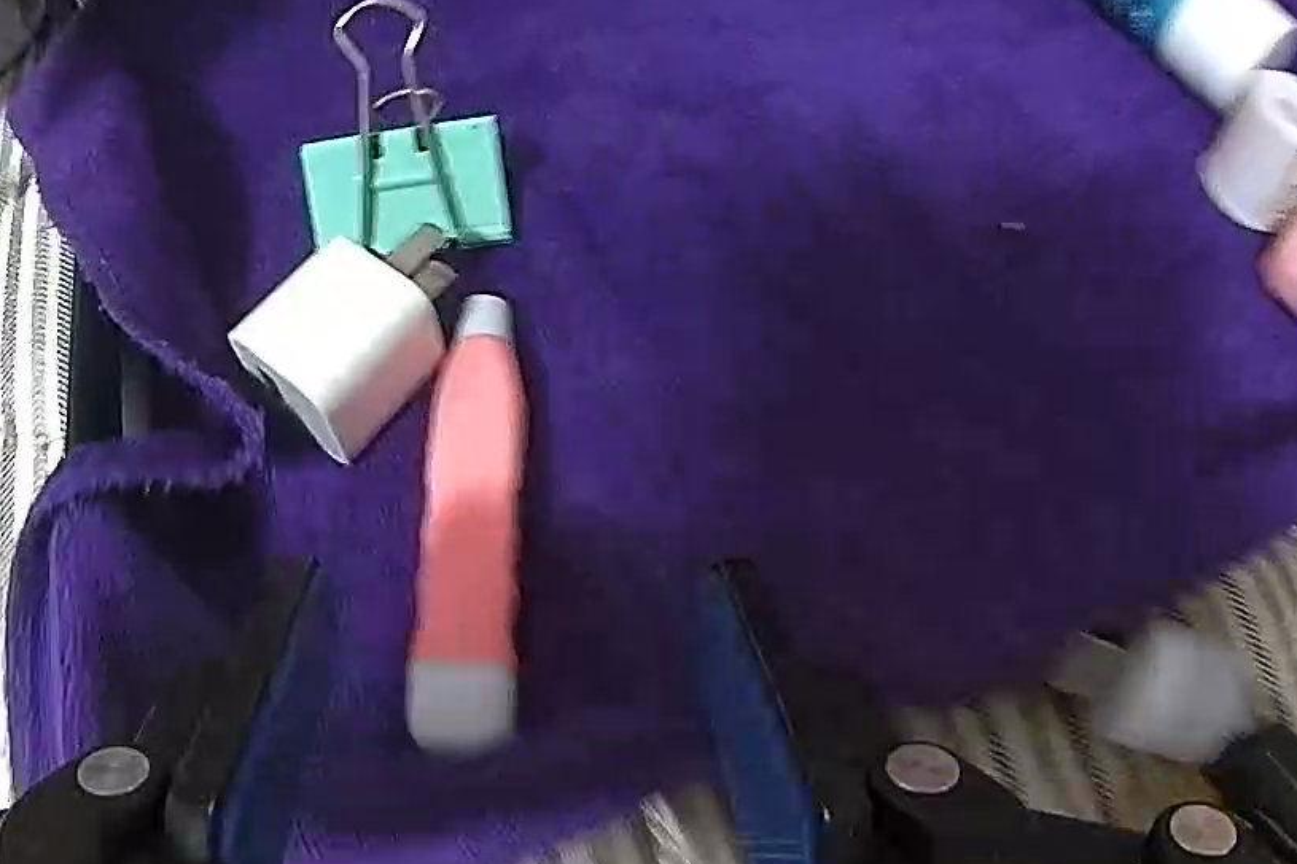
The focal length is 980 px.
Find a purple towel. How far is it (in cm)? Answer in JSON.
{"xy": [772, 249], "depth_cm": 20.3}
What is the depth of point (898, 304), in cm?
19.3
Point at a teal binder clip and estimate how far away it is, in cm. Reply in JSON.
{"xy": [412, 179], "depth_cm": 20.2}
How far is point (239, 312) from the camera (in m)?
0.20
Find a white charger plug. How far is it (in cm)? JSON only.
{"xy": [334, 360], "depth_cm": 16.6}
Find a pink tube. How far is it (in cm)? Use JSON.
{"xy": [468, 521], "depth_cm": 16.1}
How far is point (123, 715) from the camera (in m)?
0.13
